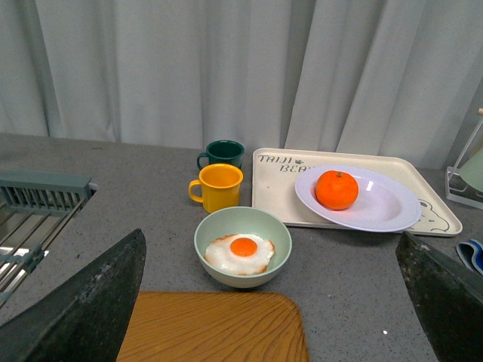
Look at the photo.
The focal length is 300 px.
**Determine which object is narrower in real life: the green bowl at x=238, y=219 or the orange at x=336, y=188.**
orange

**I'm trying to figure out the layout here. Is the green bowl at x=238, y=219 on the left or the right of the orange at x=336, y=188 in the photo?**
left

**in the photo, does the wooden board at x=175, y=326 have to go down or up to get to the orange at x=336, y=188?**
up

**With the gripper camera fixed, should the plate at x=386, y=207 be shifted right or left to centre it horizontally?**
left

